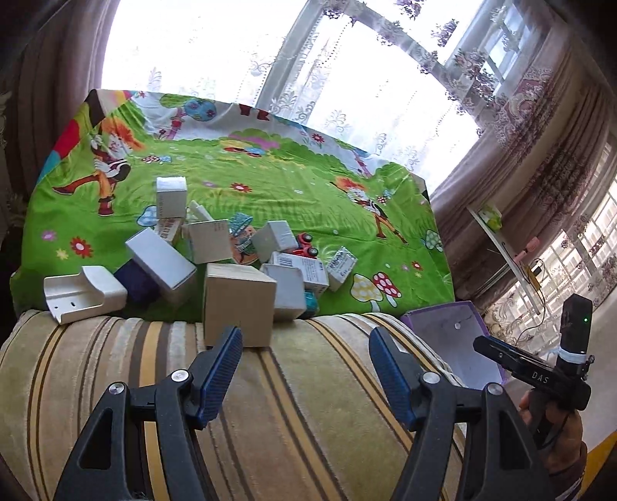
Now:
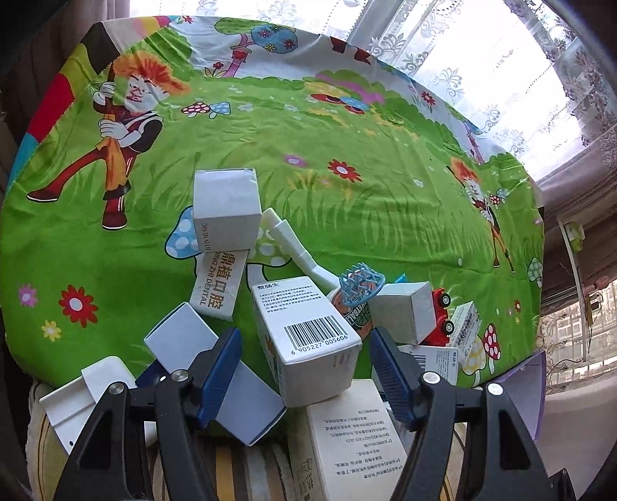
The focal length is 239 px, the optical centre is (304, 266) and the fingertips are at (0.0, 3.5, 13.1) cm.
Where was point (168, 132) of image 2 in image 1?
[135, 171]
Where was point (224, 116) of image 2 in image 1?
[168, 163]
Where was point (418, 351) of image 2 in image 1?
[283, 255]
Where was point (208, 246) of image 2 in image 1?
[161, 213]
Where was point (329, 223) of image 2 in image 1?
[229, 212]
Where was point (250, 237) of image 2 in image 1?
[183, 210]
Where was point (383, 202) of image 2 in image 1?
[267, 201]
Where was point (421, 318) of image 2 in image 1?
[280, 236]
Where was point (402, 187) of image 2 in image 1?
[284, 194]
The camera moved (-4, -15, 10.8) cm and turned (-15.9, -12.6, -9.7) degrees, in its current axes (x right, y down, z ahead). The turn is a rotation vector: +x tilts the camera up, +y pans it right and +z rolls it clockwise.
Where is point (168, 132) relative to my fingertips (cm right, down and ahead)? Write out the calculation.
In image 1: (135, 171)
Lens distortion: too large to triangulate
Depth ≈ 20.0 cm
Right of the camera ≈ -14.9 cm
Down from the camera ≈ -14.7 cm
Offset = (right, down, depth) - fingertips = (-14.9, -14.7, 20.0) - (0.0, 3.5, 13.1) = (-14.9, -18.2, 6.9) cm
Is that point where the fingertips would close? no
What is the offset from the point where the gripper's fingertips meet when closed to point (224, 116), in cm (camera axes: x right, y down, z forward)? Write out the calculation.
In image 1: (168, 163)
Lens distortion: too large to triangulate
Depth ≈ 23.2 cm
Right of the camera ≈ -9.5 cm
Down from the camera ≈ -18.0 cm
Offset = (right, down, depth) - fingertips = (-9.5, -18.0, 23.2) - (0.0, 3.5, 13.1) = (-9.5, -21.5, 10.1) cm
Is that point where the fingertips would close? no
